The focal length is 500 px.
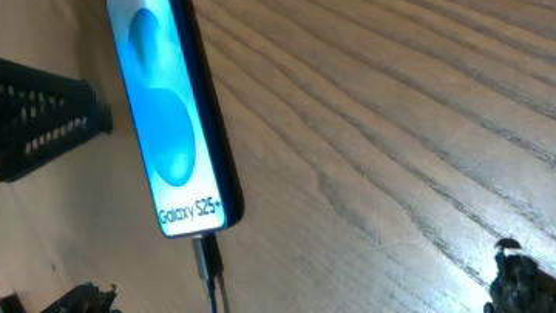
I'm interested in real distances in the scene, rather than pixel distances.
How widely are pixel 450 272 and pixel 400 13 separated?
0.090 metres

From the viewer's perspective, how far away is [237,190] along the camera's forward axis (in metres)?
0.253

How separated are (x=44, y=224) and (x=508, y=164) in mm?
457

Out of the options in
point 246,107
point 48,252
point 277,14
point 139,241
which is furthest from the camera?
point 48,252

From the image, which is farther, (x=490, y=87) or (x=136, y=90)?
(x=136, y=90)

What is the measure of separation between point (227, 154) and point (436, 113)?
0.389ft

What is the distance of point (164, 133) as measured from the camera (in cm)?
27.7

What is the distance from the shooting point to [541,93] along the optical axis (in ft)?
0.461

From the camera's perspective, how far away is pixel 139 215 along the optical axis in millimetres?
337

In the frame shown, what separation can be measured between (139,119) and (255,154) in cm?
9.6

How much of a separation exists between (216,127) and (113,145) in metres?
0.126

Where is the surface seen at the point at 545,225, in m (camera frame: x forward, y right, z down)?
(0.146, 0.078, 0.020)

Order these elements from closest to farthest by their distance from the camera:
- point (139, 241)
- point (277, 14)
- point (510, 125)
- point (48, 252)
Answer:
point (510, 125) → point (277, 14) → point (139, 241) → point (48, 252)

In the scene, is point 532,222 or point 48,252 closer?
point 532,222

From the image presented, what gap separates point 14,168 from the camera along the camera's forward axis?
31.4 cm

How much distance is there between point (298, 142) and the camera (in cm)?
21.6

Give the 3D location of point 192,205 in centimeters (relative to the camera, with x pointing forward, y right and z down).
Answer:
(26.9, -4.6, 2.6)

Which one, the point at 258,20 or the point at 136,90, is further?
the point at 136,90

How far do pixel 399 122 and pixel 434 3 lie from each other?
42mm

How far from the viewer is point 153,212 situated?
323mm

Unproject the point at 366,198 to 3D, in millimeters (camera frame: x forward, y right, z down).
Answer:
(193, 34, 16)

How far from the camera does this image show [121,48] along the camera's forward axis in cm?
30.2

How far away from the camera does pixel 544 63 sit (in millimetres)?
139
